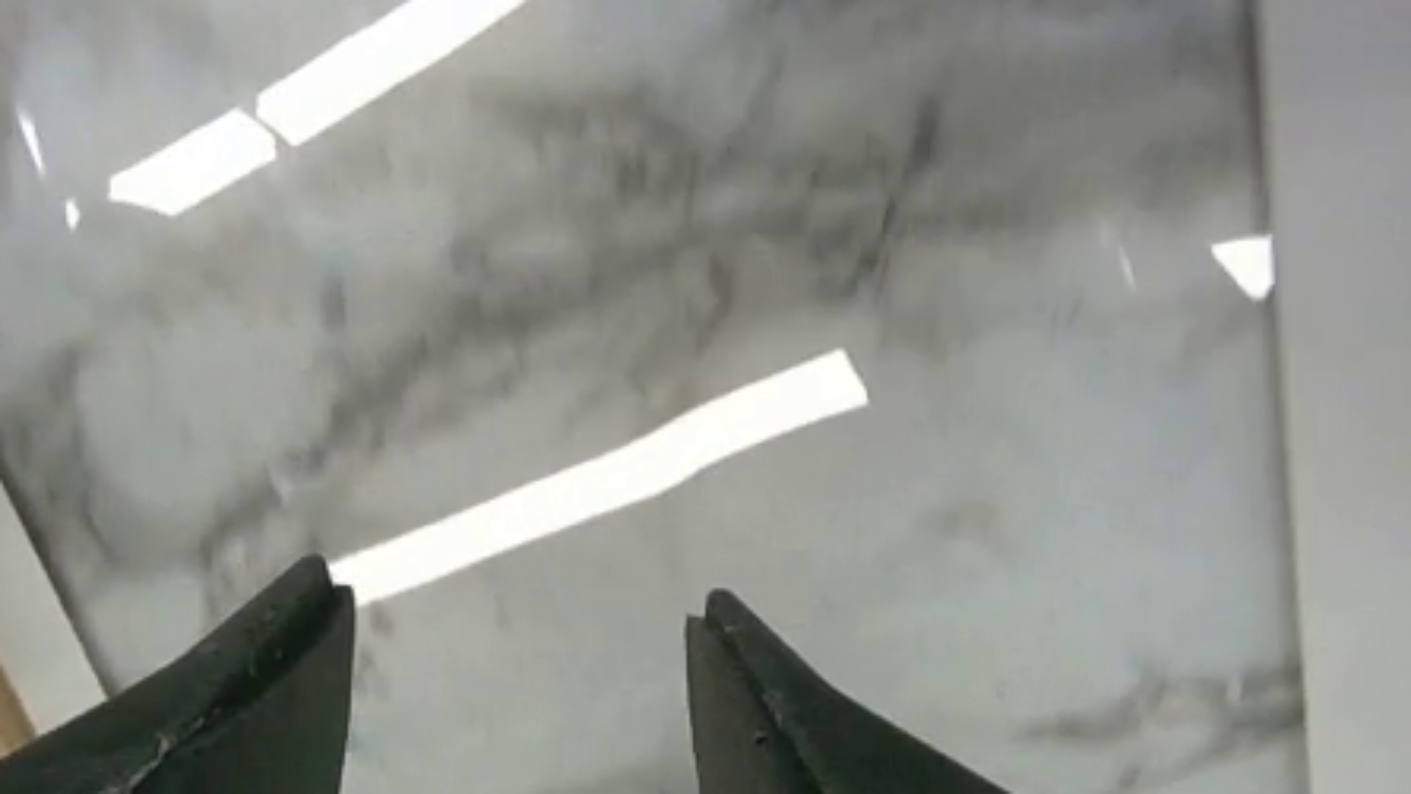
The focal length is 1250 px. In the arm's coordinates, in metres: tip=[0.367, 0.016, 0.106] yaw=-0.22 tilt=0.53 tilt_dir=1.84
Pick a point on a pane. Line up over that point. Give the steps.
Pane: at (368, 99)
Where the gripper would land: (667, 372)
Gap right in the image ≈ -0.055 m
Gap up in the image ≈ 0.049 m
Image right, in the arm's axes = (cos(yaw), sin(yaw)) = (cos(-0.22), sin(-0.22)) = (0.976, -0.218)
Image up, in the arm's axes = (-sin(yaw), cos(yaw)) = (0.218, 0.976)
Move = gap right × image right + gap up × image up = -0.055 × (0.976, -0.218) + 0.049 × (0.218, 0.976) = (-0.043, 0.060) m
Target = tip + move = (0.367, 0.016) + (-0.043, 0.060) = (0.324, 0.076) m
Distance to move = √((-0.043)² + 0.060²) = 0.074 m
Lined up already (within 0.02 m)? 0.074 ≥ 0.02, so no
